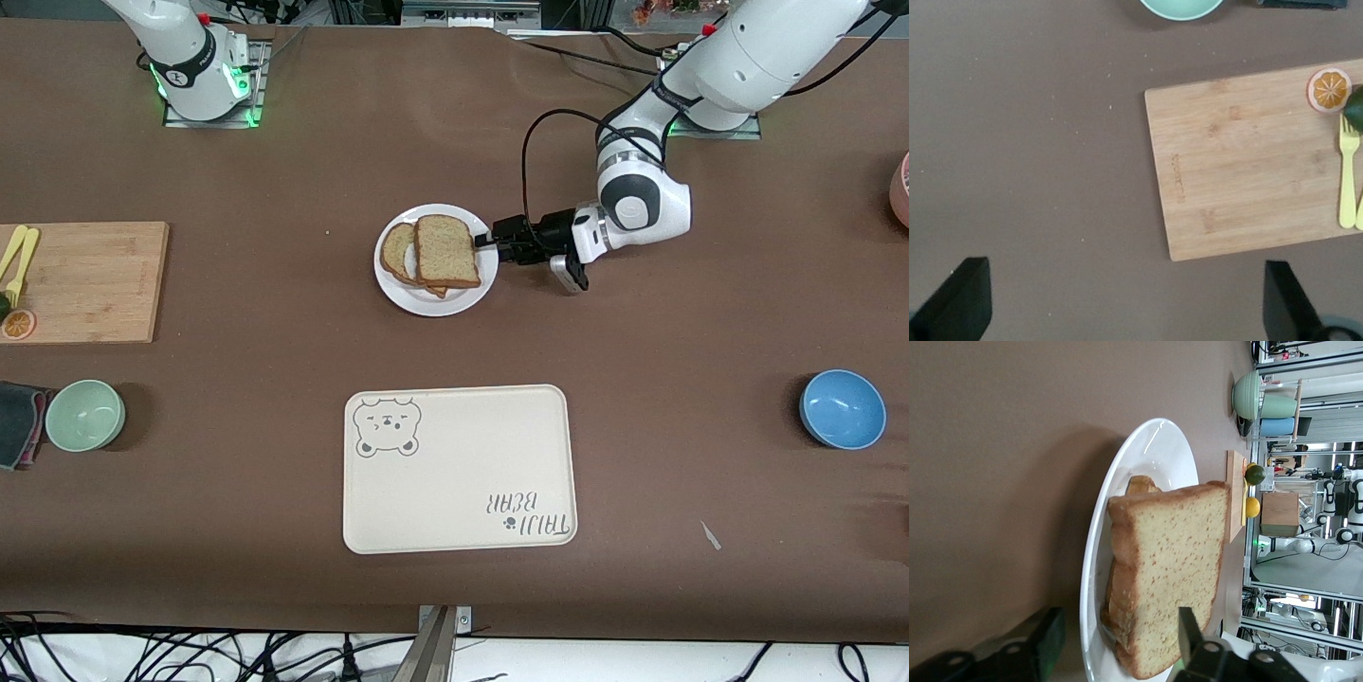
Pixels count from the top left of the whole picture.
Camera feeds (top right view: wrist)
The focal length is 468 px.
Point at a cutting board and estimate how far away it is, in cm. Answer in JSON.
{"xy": [1278, 160], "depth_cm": 60.8}
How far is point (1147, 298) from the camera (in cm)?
65.7
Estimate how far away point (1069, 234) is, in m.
0.637
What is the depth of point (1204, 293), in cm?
65.7
